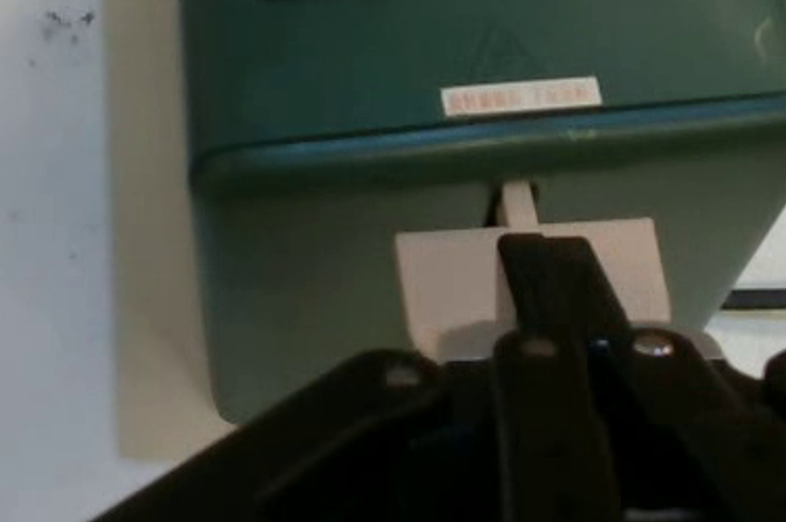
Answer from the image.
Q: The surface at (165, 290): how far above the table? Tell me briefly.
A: Relative to the table, the height of the surface at (165, 290) is 0.0 centimetres.
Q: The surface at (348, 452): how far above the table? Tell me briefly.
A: The surface at (348, 452) is 24.2 centimetres above the table.
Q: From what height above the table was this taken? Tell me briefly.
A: The camera is 36.7 centimetres above the table.
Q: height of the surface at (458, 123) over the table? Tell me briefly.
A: Measured up from the table, the surface at (458, 123) is at 16.0 centimetres.
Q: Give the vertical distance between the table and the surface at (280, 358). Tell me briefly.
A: Relative to the table, the height of the surface at (280, 358) is 6.7 centimetres.
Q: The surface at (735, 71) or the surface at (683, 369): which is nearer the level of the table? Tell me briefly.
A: The one that's lower is the surface at (735, 71).
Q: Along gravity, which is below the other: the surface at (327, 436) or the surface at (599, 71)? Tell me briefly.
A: Of the surface at (327, 436) and the surface at (599, 71), the surface at (599, 71) is lower.
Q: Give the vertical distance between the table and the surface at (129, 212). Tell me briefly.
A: Relative to the table, the height of the surface at (129, 212) is 0.0 centimetres.
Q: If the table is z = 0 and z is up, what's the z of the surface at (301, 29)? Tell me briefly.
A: Measured up from the table, the surface at (301, 29) is at 16.1 centimetres.
